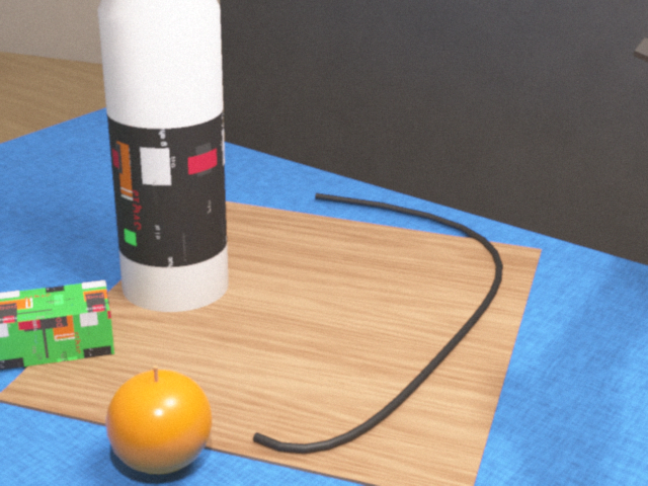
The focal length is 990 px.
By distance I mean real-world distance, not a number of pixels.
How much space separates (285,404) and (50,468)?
0.160 metres

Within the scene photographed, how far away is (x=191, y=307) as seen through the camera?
793 mm

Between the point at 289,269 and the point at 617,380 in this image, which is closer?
the point at 617,380

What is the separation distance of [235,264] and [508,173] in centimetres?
46.1

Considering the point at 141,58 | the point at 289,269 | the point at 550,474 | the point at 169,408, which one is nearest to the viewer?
the point at 169,408

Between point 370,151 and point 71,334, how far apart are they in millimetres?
670

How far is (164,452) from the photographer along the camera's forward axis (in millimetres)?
586

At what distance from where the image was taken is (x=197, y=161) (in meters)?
0.743

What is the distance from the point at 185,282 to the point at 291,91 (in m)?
0.625

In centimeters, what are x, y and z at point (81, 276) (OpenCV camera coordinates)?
(-20.7, 2.9, 84.6)

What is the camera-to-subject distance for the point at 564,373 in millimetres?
726

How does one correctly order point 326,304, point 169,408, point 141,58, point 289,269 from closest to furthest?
point 169,408 → point 141,58 → point 326,304 → point 289,269

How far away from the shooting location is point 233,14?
1.367m

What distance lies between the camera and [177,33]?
27.32 inches

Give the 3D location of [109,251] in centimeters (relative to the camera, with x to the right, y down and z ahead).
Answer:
(-19.2, 0.8, 88.9)

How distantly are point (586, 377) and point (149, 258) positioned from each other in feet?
1.122

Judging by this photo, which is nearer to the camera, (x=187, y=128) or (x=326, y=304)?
(x=187, y=128)

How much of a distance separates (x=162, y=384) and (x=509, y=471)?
0.225 metres

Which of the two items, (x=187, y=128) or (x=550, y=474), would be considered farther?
(x=187, y=128)

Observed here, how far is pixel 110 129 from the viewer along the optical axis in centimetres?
74.5

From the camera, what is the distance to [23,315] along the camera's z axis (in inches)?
27.81

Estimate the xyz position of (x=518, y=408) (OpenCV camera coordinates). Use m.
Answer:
(0.135, 0.115, 0.686)

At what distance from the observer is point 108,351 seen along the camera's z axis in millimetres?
731
